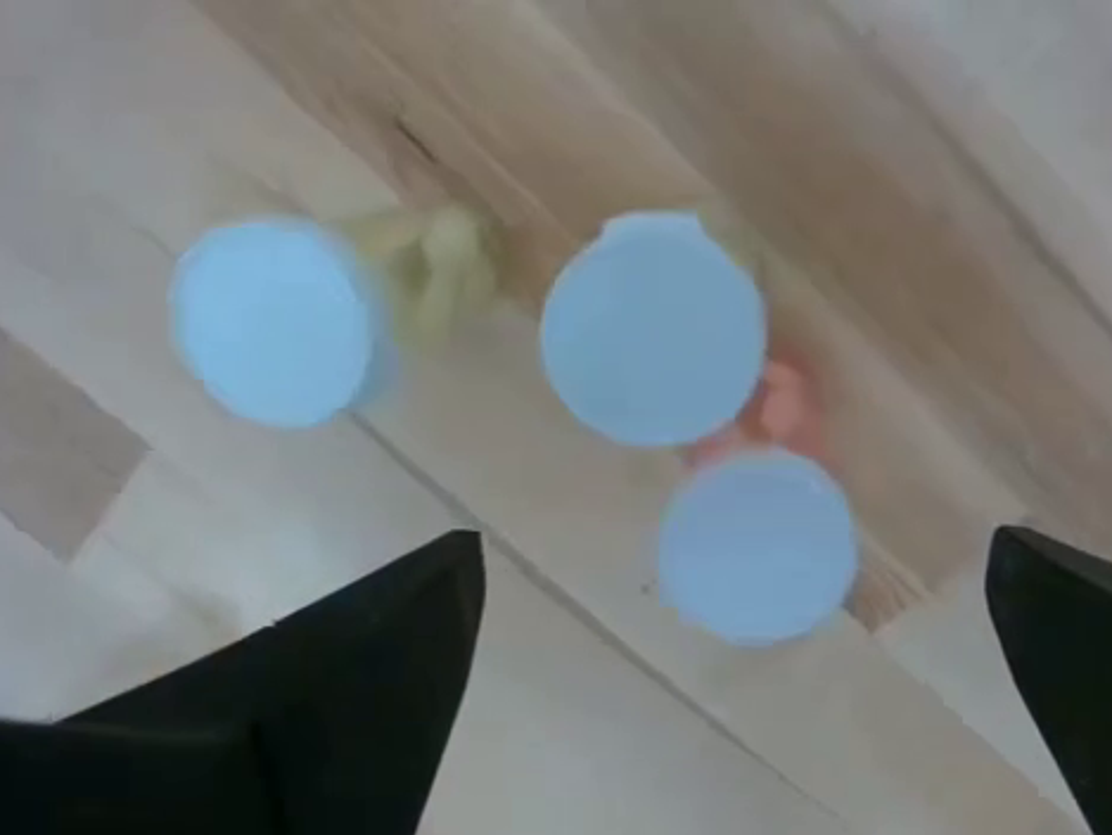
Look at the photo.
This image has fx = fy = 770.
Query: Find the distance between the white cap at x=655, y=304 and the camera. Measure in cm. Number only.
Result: 8.6
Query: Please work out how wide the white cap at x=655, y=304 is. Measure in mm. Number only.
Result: 25
